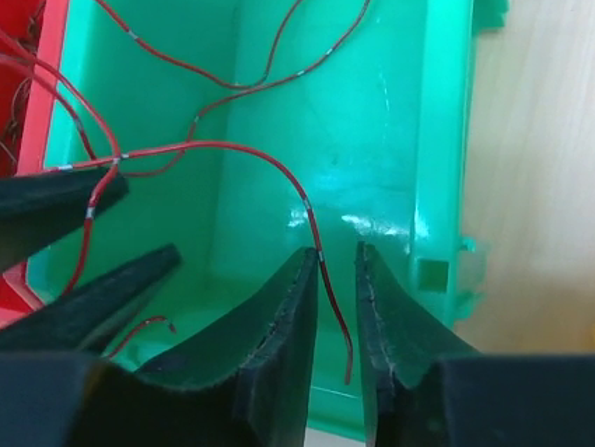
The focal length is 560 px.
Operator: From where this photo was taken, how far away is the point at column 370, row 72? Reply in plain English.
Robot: Roughly 20.1 cm from the viewpoint.
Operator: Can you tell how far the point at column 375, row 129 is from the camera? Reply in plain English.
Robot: The camera is 19.9 cm from the point at column 375, row 129.
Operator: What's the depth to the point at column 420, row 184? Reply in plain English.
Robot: The point at column 420, row 184 sits about 11.5 cm away.
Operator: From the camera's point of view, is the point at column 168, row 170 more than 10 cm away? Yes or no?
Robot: yes
